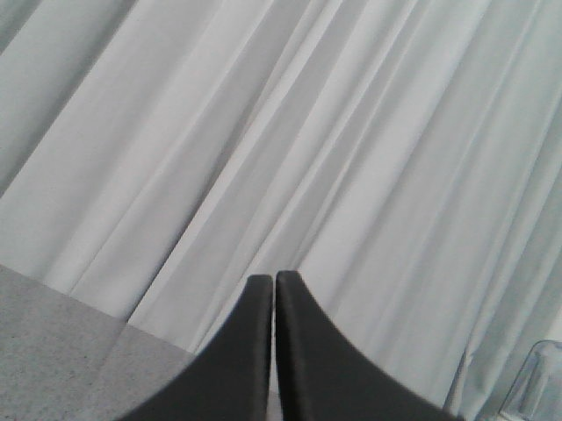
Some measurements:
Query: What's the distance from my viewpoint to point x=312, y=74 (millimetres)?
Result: Around 841 millimetres.
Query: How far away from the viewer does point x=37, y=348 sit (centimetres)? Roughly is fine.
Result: Around 50 centimetres.
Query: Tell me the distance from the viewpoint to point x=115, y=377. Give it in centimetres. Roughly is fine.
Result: Around 54 centimetres.
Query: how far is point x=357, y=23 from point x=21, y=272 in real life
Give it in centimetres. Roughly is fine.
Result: Around 74 centimetres.
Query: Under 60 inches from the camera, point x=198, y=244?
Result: Yep.
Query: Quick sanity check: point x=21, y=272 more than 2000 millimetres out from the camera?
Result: Nope.
